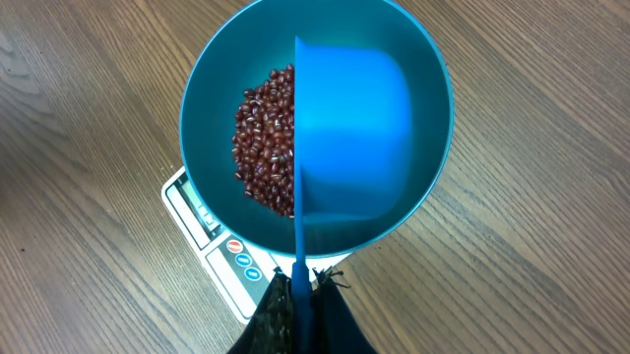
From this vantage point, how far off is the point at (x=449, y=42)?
Approx. 27.9cm
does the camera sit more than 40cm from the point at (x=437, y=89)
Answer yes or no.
No
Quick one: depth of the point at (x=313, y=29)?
Approx. 22.8cm
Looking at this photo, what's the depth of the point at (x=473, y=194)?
Approx. 26.4cm
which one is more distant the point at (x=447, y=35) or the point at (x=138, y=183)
The point at (x=138, y=183)
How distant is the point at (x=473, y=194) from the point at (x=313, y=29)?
Approx. 18.3cm
